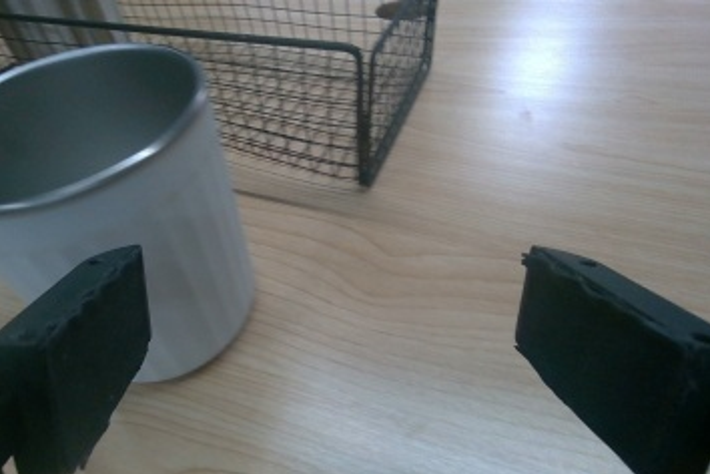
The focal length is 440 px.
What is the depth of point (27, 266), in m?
0.11
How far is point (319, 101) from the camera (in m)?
0.30
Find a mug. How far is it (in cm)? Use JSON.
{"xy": [85, 189], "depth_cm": 9.8}
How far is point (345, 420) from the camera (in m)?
0.16
